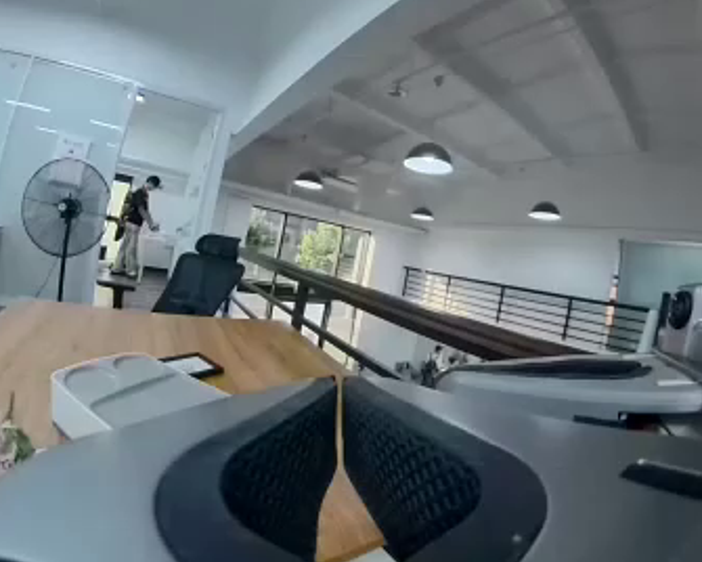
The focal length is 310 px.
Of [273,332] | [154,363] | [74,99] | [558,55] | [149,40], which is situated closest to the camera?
[154,363]

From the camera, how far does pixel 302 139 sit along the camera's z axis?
616.3cm

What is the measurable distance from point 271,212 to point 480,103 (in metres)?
4.521

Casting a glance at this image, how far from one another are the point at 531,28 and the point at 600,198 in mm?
3974

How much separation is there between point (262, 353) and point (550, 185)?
667.6 cm

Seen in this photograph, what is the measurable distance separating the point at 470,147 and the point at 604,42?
3102mm

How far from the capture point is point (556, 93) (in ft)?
11.324

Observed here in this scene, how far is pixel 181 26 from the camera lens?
243.8cm

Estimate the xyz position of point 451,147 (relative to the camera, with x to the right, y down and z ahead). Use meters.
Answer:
(1.900, -2.426, 5.411)

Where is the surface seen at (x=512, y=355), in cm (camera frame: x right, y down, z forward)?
(35.2, 17.0, 66.4)

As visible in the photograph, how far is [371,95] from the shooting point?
4.231 m

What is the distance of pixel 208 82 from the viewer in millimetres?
2771

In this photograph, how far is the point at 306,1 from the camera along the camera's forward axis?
1991 millimetres

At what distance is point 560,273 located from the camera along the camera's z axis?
5795 mm

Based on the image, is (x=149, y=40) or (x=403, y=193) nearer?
(x=149, y=40)

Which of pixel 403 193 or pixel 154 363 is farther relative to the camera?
pixel 403 193

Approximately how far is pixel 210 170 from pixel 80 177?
1284 millimetres

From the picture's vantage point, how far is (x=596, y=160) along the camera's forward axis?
16.046 feet

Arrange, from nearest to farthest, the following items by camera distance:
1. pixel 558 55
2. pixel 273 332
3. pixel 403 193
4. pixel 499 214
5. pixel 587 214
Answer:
pixel 273 332 < pixel 558 55 < pixel 587 214 < pixel 499 214 < pixel 403 193

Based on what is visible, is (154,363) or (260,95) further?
(260,95)

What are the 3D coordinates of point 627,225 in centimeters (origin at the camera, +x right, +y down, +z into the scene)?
(510.3, -83.5, 477.5)

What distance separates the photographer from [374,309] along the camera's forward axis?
3.514 feet

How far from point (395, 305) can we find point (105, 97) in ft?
10.937
